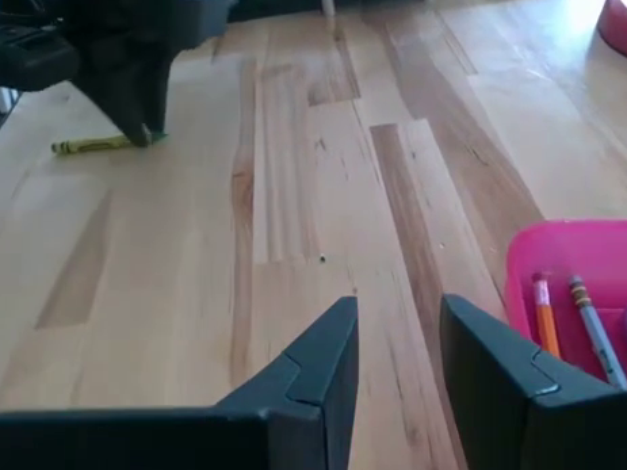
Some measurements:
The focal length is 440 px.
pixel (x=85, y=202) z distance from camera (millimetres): 325
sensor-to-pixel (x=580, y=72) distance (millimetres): 333
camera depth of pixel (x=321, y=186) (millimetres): 296
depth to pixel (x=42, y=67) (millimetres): 249
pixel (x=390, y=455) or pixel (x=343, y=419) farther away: pixel (x=390, y=455)
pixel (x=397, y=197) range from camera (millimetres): 279
